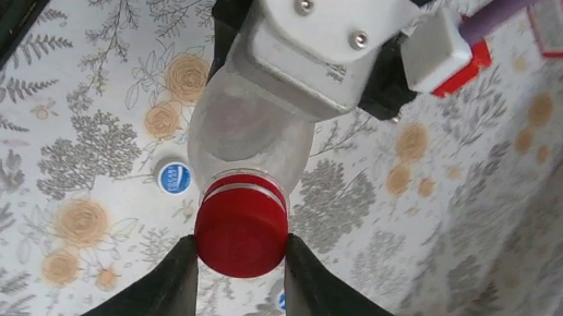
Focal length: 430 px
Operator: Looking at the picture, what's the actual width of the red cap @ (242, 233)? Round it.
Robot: ~0.03 m
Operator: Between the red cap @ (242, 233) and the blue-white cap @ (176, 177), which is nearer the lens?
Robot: The red cap
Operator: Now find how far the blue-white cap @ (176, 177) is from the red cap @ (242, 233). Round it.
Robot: ~0.22 m
